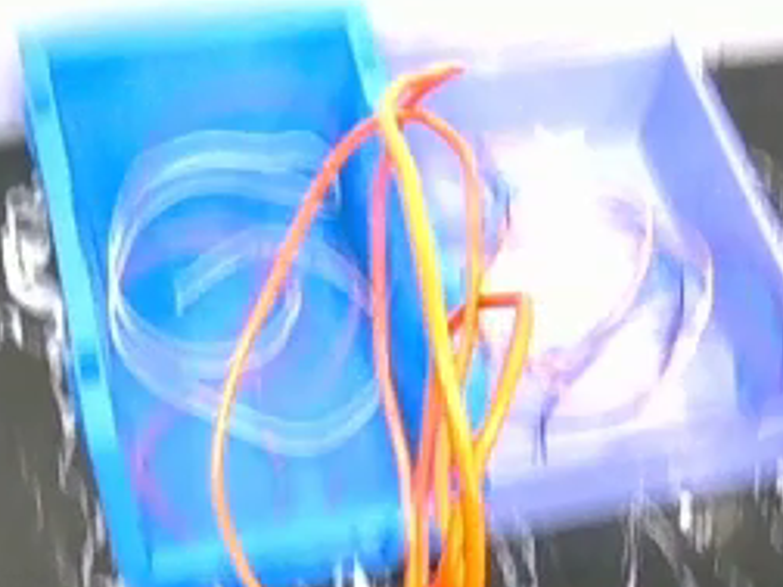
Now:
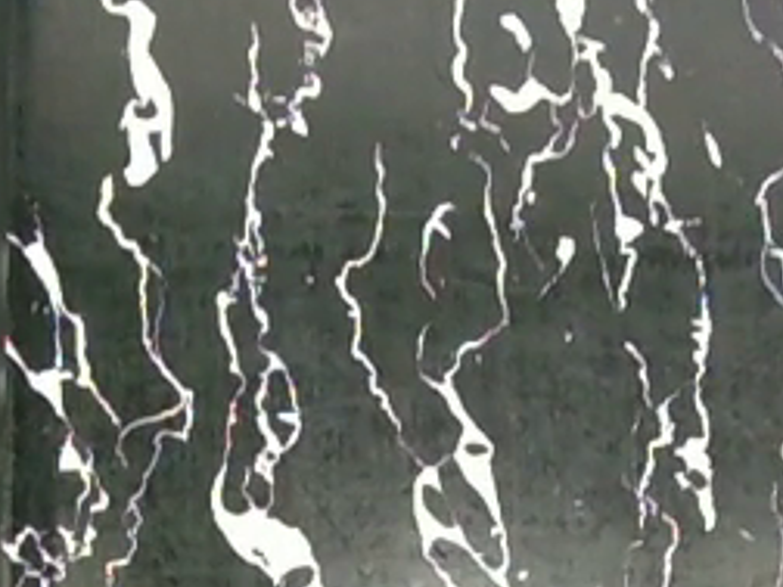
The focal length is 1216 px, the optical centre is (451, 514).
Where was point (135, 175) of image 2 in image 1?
out of view
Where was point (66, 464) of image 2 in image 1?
out of view
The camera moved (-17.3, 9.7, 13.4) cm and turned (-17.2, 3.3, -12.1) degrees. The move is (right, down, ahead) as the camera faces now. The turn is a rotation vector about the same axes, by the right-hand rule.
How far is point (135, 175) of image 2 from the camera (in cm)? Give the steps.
Same point in image 1: out of view, so can't triangulate
Depth ≈ 32.9 cm
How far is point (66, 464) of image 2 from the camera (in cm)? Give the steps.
Same point in image 1: out of view, so can't triangulate
Depth ≈ 31.7 cm
